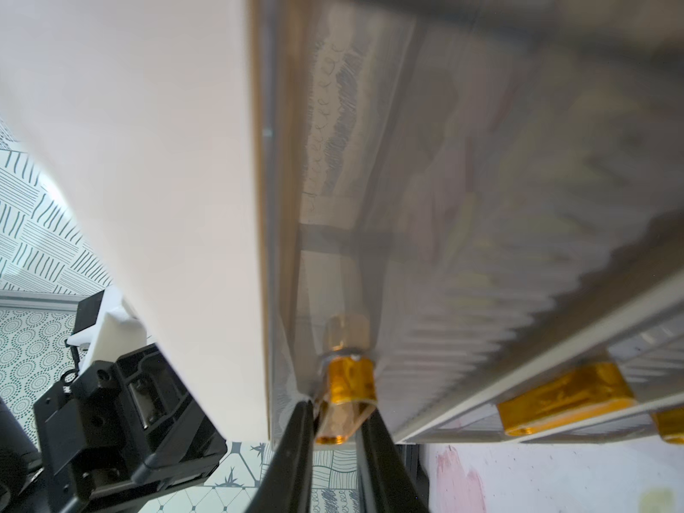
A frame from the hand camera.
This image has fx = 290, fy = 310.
Query: How far off is point 4,461 from whoever took this picture?
[A] 232mm
[B] 161mm
Result: B
Query: does point 297,442 sit further than 200mm away from the lens
[A] Yes
[B] No
Result: B
Query: Work out how far point 599,448 is from the camera's viewpoint.
[A] 93mm
[B] 139mm
[C] 209mm
[D] 312mm
Result: C
Query: distance camera point 214,176
[A] 130mm
[B] 235mm
[C] 39mm
[D] 71mm
Result: C
Query: What distance is point 32,240 from the camera at?
[A] 1083mm
[B] 534mm
Result: B
Query: How far is point 473,495 from where the picture was taken?
[A] 691mm
[B] 332mm
[C] 2992mm
[D] 1438mm
Result: B
Query: how far away is point 188,467 from the camera in this shot
[A] 237mm
[B] 161mm
Result: B
